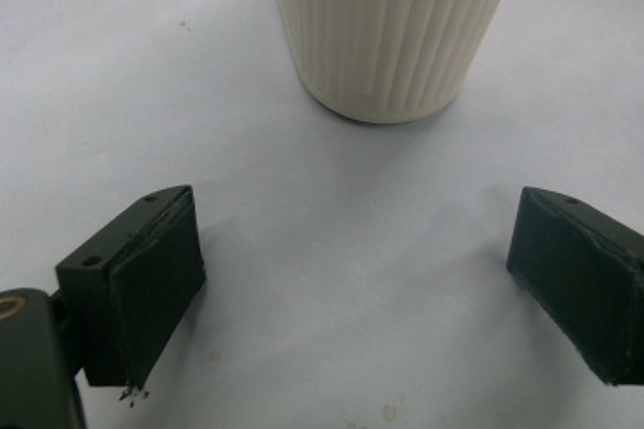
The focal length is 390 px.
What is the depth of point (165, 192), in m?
0.087
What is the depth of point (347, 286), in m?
0.101
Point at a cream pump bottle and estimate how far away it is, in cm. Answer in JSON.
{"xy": [390, 54], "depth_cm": 9.8}
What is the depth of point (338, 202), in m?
0.111
